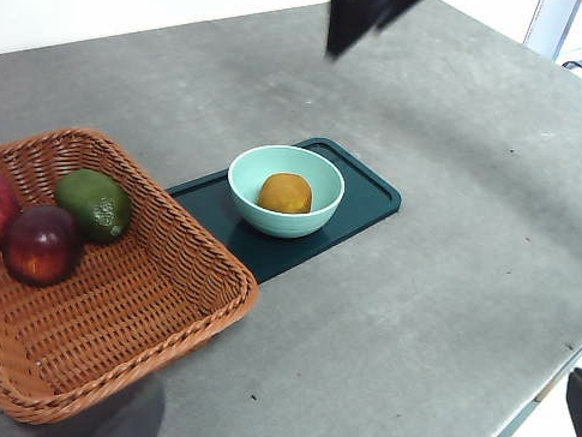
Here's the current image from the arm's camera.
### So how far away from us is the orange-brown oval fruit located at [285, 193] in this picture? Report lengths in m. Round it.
Depth: 0.56 m.

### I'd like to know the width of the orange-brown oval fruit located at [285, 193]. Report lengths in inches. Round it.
Best guess: 2 in.

